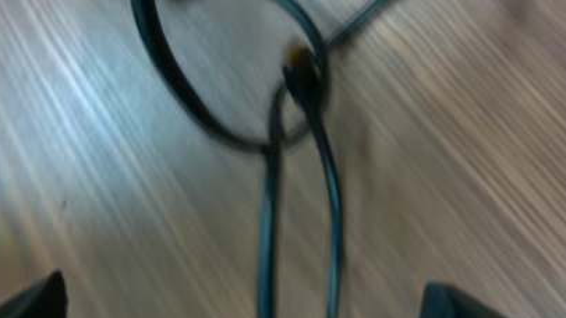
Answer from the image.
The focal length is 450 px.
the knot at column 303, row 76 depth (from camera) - 0.210 metres
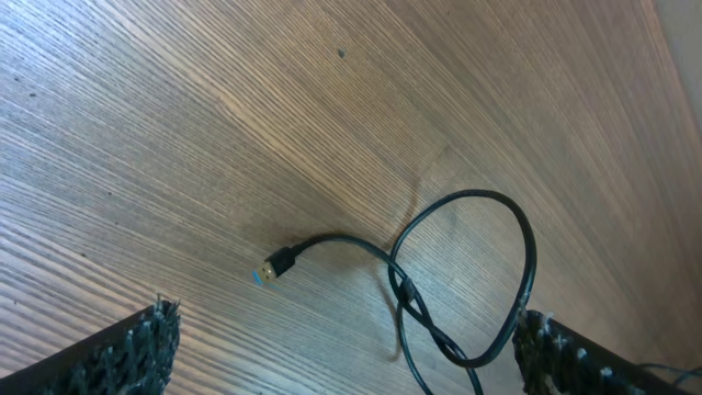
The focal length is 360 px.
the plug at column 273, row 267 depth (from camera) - 0.262 metres
